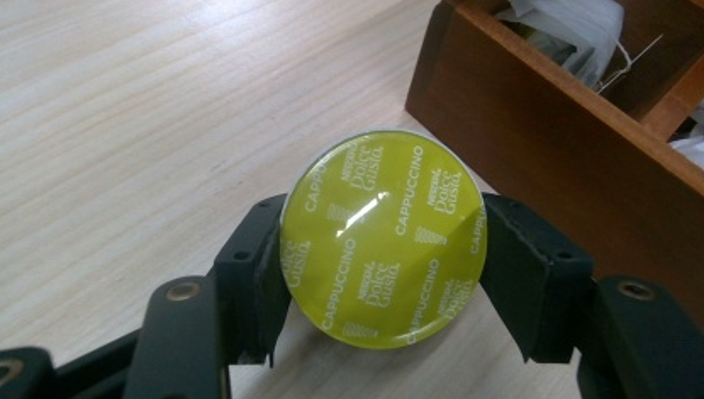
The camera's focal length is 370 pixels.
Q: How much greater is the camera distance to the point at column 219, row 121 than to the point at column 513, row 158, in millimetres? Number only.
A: 21
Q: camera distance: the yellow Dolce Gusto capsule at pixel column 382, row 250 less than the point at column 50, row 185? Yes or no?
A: Yes
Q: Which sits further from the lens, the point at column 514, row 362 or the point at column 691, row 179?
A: point at column 514, row 362
